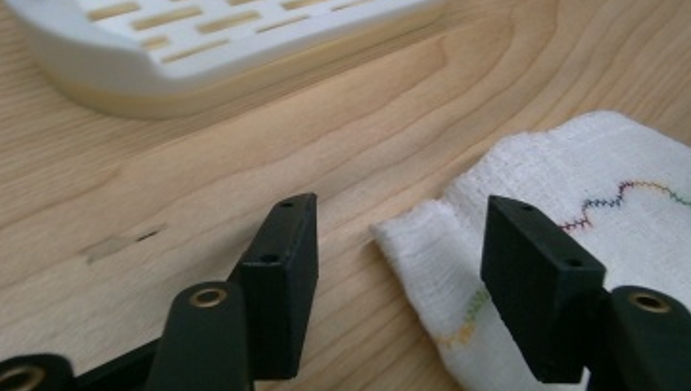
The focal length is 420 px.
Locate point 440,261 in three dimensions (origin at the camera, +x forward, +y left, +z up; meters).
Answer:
(0.099, -0.023, -0.016)

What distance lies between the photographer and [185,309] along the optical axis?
0.064 m

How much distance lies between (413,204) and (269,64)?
6.5cm

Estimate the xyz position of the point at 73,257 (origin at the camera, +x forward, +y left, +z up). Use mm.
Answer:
(101, 65, -15)

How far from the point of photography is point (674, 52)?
21.7 centimetres

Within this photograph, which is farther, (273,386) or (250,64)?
(250,64)

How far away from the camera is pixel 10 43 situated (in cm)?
13.2

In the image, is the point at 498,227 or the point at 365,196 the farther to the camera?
the point at 365,196

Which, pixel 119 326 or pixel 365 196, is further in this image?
pixel 365 196

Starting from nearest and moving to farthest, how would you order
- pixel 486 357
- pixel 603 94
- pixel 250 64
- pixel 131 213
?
pixel 486 357, pixel 131 213, pixel 250 64, pixel 603 94

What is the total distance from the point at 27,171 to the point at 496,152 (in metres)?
0.132

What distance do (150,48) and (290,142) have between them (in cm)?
4.8

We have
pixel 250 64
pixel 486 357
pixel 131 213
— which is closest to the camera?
pixel 486 357

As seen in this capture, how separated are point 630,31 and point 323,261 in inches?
8.62

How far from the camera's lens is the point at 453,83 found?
0.540 feet

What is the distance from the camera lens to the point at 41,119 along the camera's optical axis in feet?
0.391

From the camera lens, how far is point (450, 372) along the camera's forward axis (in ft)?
0.322

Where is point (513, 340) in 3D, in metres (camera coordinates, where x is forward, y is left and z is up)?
(0.081, -0.034, -0.029)

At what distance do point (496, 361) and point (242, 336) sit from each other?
57mm

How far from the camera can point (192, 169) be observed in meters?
0.120

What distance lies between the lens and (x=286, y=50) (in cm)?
13.9

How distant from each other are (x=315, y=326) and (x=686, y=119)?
19.6 centimetres

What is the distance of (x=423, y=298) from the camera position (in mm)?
100
